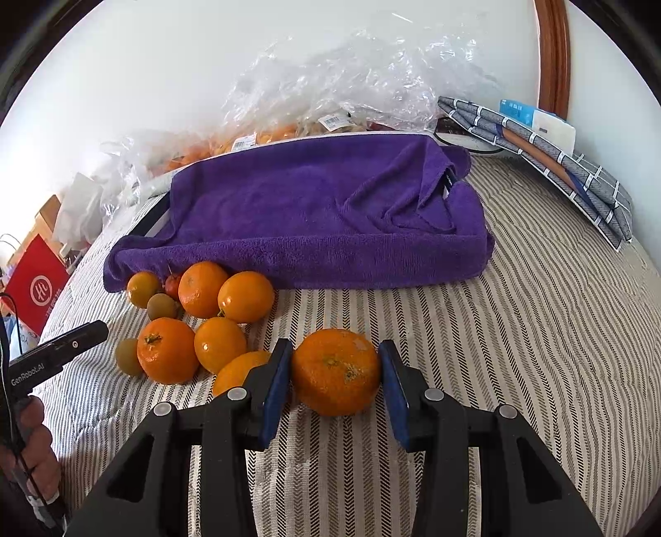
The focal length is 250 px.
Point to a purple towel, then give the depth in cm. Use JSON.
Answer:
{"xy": [314, 215], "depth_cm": 21.8}

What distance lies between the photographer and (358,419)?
0.357 feet

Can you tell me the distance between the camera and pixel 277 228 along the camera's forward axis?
21.5 cm

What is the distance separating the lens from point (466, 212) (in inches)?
6.27

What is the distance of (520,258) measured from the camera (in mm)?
161

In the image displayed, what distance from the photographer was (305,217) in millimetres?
219

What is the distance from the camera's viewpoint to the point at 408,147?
0.252 metres

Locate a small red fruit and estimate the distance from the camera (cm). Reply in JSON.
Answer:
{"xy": [172, 283], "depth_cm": 17.1}

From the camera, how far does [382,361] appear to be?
0.347ft

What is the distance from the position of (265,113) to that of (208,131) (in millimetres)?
140

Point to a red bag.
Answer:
(37,289)

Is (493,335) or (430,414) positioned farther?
(493,335)

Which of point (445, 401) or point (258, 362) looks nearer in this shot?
point (445, 401)

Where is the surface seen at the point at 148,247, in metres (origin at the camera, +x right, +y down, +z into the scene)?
(-0.199, -0.036, 0.220)

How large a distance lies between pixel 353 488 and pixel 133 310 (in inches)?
9.01

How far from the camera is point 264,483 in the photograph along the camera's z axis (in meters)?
0.091

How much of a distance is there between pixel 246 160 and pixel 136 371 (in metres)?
0.286

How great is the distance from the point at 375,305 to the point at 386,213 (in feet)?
0.275

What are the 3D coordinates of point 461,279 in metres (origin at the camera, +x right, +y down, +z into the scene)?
(0.080, -0.001, 0.147)

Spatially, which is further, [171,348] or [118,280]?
[118,280]
